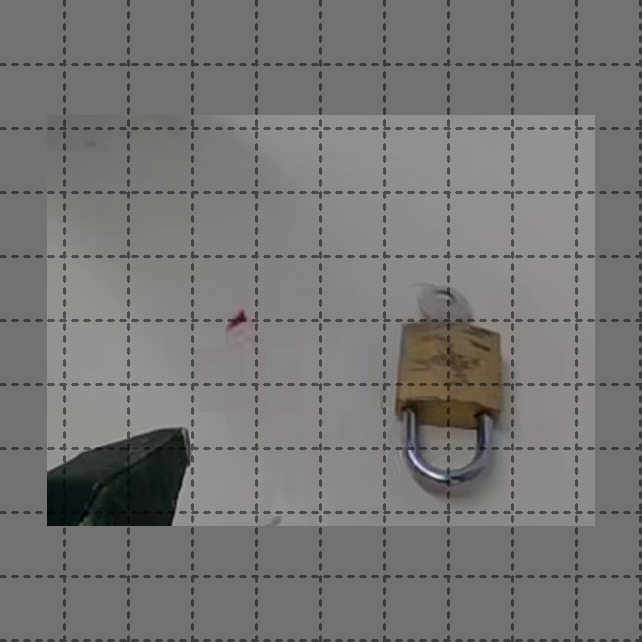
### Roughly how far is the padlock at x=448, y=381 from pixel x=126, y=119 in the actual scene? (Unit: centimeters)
They're about 14.1 cm apart.

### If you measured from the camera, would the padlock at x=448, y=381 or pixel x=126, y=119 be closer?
It looks like the padlock at x=448, y=381 is nearer.

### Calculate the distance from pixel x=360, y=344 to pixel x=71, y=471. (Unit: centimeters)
Roughly 11.6 cm.

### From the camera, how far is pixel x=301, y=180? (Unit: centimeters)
Roughly 23.0 cm.

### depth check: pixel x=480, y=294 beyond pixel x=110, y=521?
Yep.

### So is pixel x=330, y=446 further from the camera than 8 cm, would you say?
Yep.

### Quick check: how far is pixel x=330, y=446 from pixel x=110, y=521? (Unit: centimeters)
Approximately 9.9 cm.

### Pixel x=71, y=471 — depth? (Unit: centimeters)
Around 8.0 cm.

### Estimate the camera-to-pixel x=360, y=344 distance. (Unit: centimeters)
19.0 cm.

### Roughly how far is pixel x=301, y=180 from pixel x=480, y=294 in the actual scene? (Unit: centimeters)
approx 6.5 cm

